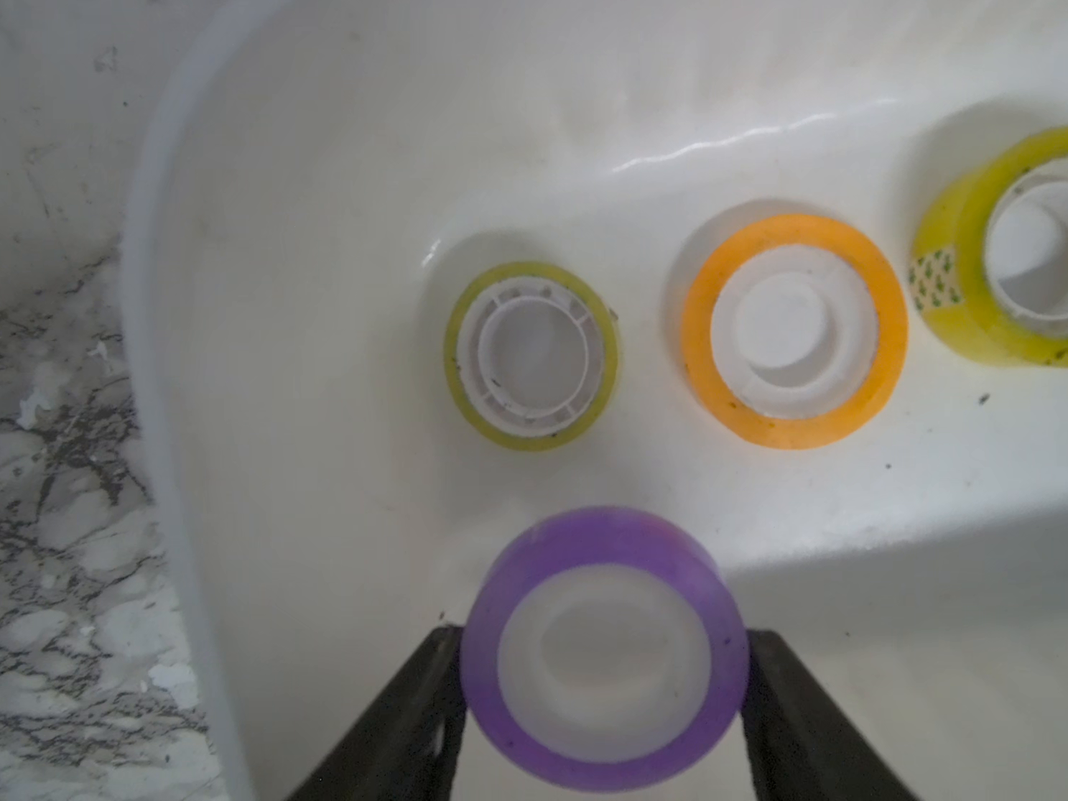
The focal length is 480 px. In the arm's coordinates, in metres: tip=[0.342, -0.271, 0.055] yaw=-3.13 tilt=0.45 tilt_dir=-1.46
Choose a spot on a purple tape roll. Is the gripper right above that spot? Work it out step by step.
Purple tape roll: pixel (582, 536)
Going straight down, the gripper lands at: (607, 568)
Gap right in the image ≈ -0.003 m
Gap up in the image ≈ 0.027 m
Image right, in the arm's axes = (cos(yaw), sin(yaw)) = (cos(-3.13), sin(-3.13)) = (-1.000, -0.012)
Image up, in the arm's axes = (-sin(yaw), cos(yaw)) = (0.012, -1.000)
Move = gap right * image right + gap up * image up = -0.003 * (-1.000, -0.012) + 0.027 * (0.012, -1.000) = (0.003, -0.027) m
New position = tip + move = (0.342, -0.271) + (0.003, -0.027) = (0.345, -0.298) m
Length of the move = sqrt(0.003^2 + (-0.027)^2) = 0.027 m
Lined up (within 0.02 m)? 0.027 >= 0.02, so no
